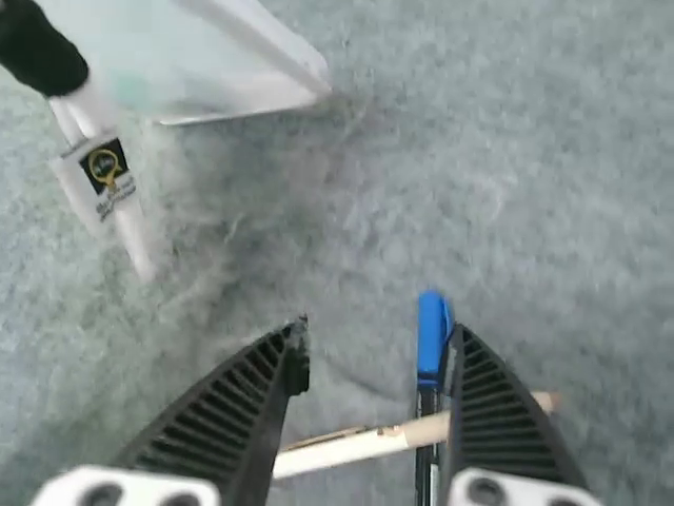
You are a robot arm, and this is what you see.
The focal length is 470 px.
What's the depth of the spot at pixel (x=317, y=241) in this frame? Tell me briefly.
Around 266 mm.
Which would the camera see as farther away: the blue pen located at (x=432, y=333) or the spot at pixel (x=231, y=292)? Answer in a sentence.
The spot at pixel (x=231, y=292) is further.
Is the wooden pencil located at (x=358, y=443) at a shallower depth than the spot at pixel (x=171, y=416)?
no
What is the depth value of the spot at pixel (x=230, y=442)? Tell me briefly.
About 89 mm from the camera.
